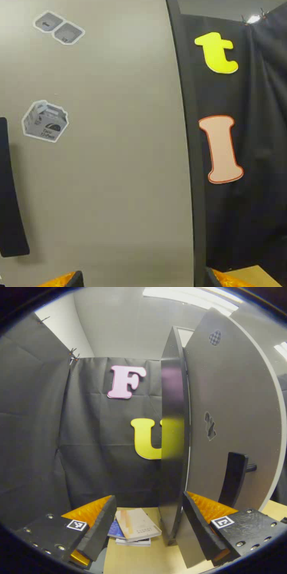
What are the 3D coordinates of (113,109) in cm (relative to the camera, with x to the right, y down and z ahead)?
(-3.0, -4.1, 24.9)

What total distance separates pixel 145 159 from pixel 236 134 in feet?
2.778

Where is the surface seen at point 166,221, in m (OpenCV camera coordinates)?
(0.027, 0.099, 0.261)

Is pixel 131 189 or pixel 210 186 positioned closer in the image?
pixel 131 189

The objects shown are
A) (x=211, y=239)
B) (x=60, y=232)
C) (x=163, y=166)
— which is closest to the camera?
(x=60, y=232)

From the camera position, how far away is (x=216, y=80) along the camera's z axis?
101.8 centimetres

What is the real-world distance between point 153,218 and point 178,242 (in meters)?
0.050

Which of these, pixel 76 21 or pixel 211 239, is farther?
pixel 211 239

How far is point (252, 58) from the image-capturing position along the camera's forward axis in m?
1.087

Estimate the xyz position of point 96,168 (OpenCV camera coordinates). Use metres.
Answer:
(-0.047, 0.028, 0.241)

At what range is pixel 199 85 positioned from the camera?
0.986m

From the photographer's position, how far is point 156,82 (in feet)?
0.866

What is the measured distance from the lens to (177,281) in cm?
26.3

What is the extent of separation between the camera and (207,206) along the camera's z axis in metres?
0.897

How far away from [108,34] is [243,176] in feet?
3.001

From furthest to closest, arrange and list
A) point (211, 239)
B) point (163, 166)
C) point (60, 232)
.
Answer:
point (211, 239) > point (163, 166) > point (60, 232)

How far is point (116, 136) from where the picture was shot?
24.9cm

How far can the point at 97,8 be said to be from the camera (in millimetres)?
249

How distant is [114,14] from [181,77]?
11.9 centimetres

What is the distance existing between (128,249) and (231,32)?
1.280 meters

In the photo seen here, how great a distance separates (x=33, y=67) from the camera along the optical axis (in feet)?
0.738

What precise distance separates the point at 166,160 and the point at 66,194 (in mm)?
113

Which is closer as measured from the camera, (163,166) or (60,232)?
(60,232)
